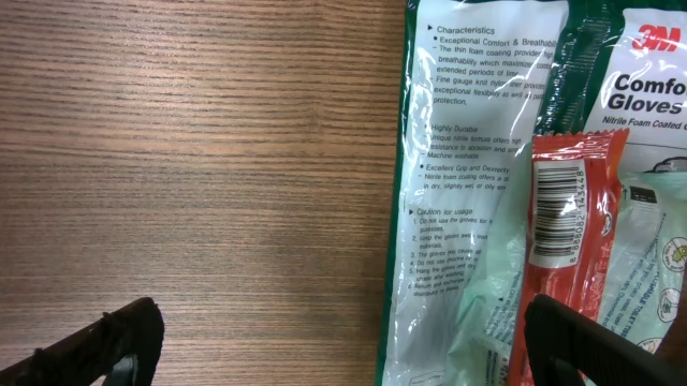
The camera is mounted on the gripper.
approach-axis distance from the fingertips to the package at (x=480, y=43): 6 cm
lateral correction for the package at (x=480, y=43): Right
the red pack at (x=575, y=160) sideways correction: 7 cm to the right
